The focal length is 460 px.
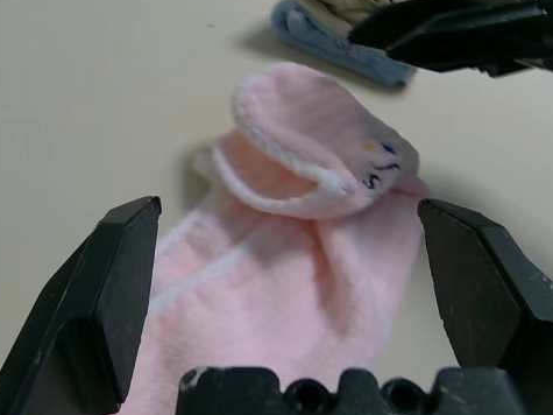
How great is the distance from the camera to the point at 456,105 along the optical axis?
18.26 inches

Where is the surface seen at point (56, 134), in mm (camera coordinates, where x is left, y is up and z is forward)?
(146, 48, 299)

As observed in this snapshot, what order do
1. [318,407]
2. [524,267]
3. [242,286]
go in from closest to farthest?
[318,407] → [524,267] → [242,286]

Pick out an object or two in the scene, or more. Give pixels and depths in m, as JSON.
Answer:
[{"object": "towel", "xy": [296, 247], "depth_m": 0.246}]

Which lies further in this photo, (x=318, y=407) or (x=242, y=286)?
(x=242, y=286)

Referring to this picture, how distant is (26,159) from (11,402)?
0.816 feet

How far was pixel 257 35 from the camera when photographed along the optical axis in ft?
1.607

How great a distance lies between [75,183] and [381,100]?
0.289m

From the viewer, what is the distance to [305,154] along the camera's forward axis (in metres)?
0.257

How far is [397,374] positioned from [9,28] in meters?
0.412

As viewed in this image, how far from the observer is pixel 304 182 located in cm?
25.8

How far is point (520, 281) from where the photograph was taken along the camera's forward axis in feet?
0.277

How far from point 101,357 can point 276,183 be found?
0.188m

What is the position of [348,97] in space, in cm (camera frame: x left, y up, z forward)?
(-4.9, 7.5, 31.2)

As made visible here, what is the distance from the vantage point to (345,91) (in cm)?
31.4

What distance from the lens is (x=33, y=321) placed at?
0.077 metres

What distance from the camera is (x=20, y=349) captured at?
72 millimetres

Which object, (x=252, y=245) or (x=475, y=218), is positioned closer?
(x=475, y=218)
